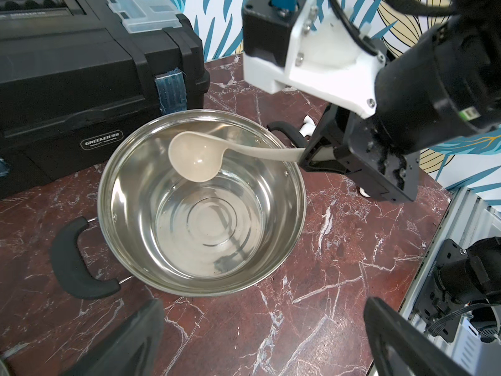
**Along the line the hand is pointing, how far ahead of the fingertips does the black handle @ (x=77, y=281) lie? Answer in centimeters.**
Approximately 7.2 cm

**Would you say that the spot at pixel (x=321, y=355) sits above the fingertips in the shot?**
No

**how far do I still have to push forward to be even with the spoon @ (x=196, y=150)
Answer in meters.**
Approximately 0.271 m

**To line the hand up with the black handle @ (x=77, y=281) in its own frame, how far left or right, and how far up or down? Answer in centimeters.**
Left by 16.9 cm / down by 6.9 cm

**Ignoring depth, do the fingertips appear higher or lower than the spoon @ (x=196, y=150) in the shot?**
Lower

